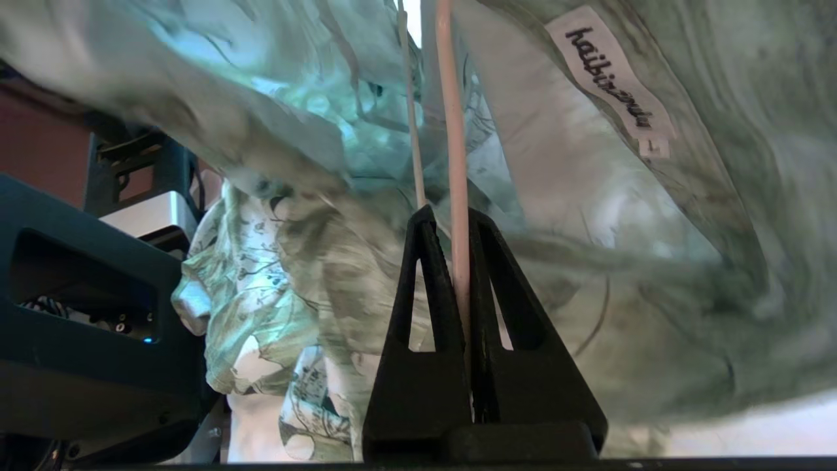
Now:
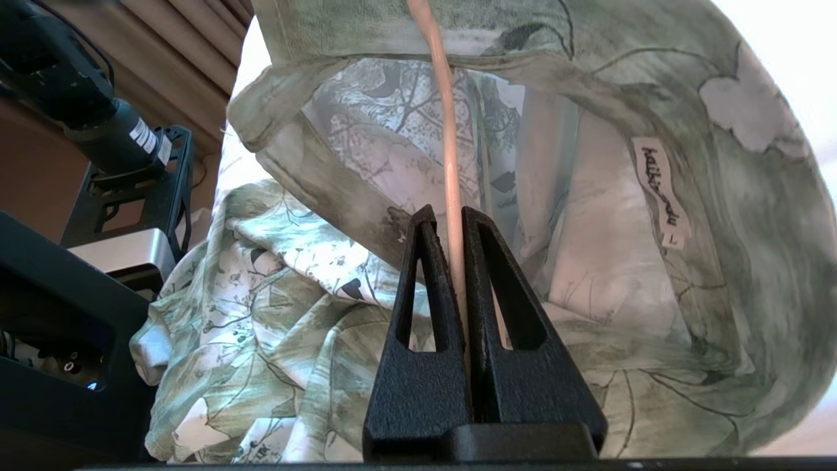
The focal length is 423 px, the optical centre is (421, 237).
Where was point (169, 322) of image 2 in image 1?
[203, 277]
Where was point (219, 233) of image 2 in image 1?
[232, 188]
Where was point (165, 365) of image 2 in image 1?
[208, 315]
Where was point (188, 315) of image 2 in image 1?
[220, 269]
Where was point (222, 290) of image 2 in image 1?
[249, 239]
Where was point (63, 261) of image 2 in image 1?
[97, 230]
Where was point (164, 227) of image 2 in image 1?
[179, 189]
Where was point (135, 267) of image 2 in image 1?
[160, 231]
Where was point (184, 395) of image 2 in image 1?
[232, 337]
